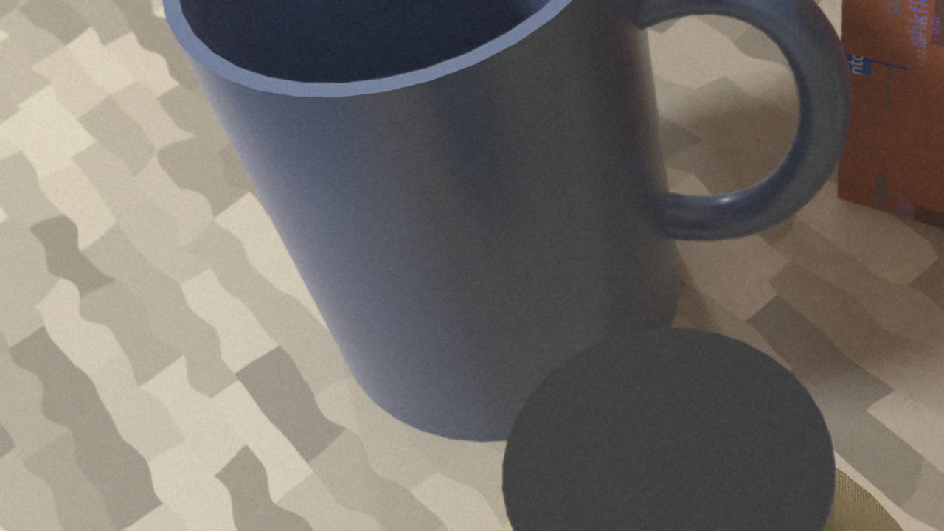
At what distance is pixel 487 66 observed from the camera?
19.2 cm

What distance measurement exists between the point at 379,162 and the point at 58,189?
0.599ft

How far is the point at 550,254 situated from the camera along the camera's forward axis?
22.9 centimetres

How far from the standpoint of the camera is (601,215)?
23.2cm

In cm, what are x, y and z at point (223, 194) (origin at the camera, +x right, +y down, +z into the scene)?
(-6.8, -1.9, 33.9)

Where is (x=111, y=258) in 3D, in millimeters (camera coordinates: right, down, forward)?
(-96, -2, 333)

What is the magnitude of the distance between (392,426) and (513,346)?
0.049 m

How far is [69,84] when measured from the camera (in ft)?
1.258

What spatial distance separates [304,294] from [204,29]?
0.096 metres

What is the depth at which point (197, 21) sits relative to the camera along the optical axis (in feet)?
0.743

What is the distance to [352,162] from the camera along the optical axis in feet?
0.671

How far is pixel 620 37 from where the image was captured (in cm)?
21.2

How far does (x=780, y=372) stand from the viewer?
0.116m

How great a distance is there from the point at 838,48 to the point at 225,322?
0.537 feet

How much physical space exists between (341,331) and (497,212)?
0.060m

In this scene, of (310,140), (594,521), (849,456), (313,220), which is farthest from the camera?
(849,456)

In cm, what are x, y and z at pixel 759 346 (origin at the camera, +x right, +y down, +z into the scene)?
(6.3, 1.8, 27.4)

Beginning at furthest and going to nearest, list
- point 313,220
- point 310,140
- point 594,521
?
point 313,220
point 310,140
point 594,521

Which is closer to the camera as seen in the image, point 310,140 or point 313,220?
point 310,140

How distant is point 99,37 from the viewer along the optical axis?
0.395 meters

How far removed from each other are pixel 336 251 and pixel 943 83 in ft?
0.411

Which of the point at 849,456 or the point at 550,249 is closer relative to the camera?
the point at 550,249
